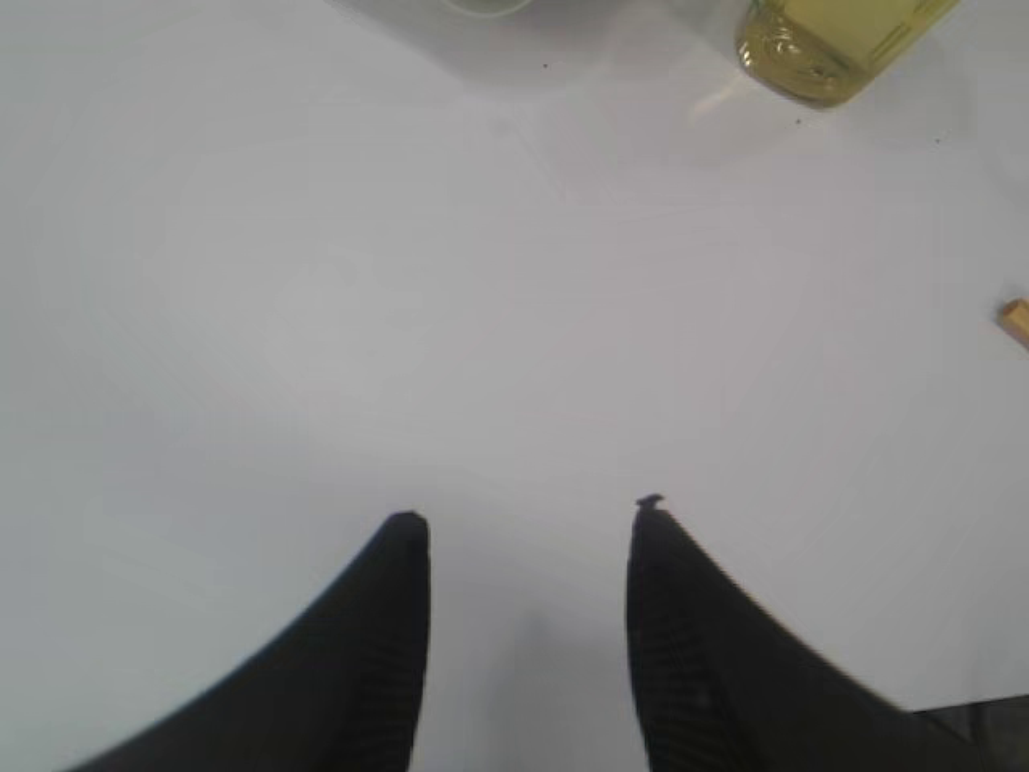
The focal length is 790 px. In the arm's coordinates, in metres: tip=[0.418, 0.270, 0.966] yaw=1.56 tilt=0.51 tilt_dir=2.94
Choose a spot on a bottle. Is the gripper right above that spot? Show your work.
Bottle: at (815, 49)
Going straight down, the gripper lands at: (469, 502)
Error right in the image ≈ 0.141 m
Error up in the image ≈ 0.191 m
Image right, in the arm's axes = (cos(yaw), sin(yaw)) = (cos(1.56), sin(1.56)) = (0.011, 1.000)
Image up, in the arm's axes = (-sin(yaw), cos(yaw)) = (-1.000, 0.011)
Move = error right * image right + error up * image up = 0.141 * (0.011, 1.000) + 0.191 * (-1.000, 0.011) = (-0.189, 0.143) m
New position = tip + move = (0.418, 0.270) + (-0.189, 0.143) = (0.229, 0.413) m
Distance to move = sqrt((-0.189)^2 + 0.143^2) = 0.237 m
Lined up (within 0.02 m)? 0.237 >= 0.02, so no
